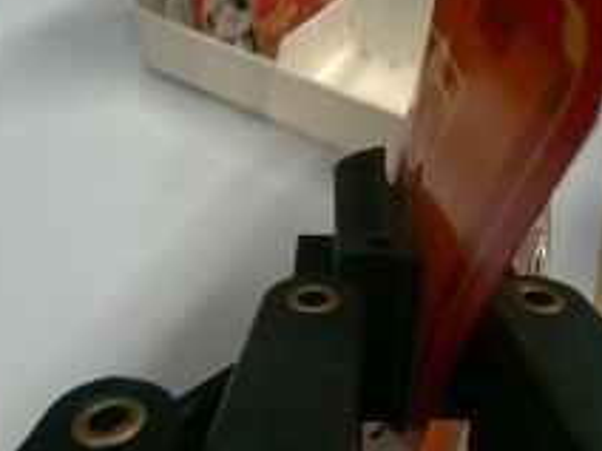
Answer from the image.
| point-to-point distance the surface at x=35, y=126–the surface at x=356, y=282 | 13.8 in. |
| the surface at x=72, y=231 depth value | 13.0 in. |
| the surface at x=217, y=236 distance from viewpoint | 13.5 in. |
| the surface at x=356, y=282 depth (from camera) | 3.1 in. |
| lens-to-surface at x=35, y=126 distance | 14.9 in. |
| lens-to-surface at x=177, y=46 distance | 15.6 in. |
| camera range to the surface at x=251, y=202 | 14.3 in. |
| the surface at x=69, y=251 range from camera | 12.7 in. |
